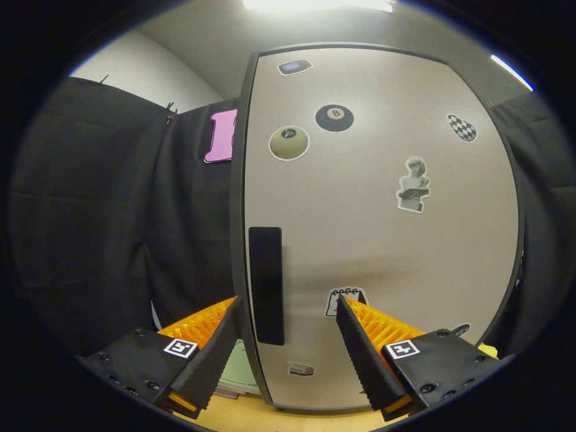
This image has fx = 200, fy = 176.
Q1. the spot at pixel (156,261) vs the dark vertical door handle at pixel (266,285), which is further away
Answer in JSON.
A1. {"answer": "spot at pixel (156,261)"}

Q2. The spot at pixel (340,202) or the spot at pixel (143,174): which one is nearer the camera? Answer in JSON.
A2. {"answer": "spot at pixel (340,202)"}

Q3. Distance of the spot at pixel (364,234) from the lens? Report lengths in mm. Answer in JSON.
A3. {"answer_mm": 168}

